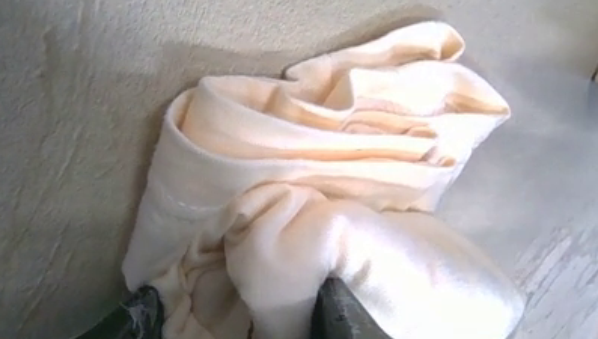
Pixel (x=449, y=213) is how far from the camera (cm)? About 24.1cm.
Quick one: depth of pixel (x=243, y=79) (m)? I'd estimate 0.134m.
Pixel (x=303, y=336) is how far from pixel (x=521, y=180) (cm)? The distance is about 17.5cm.
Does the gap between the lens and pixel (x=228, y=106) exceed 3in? Yes
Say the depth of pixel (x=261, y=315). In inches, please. About 5.1in from the camera.
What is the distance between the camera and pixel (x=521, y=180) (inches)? 10.9in or so.
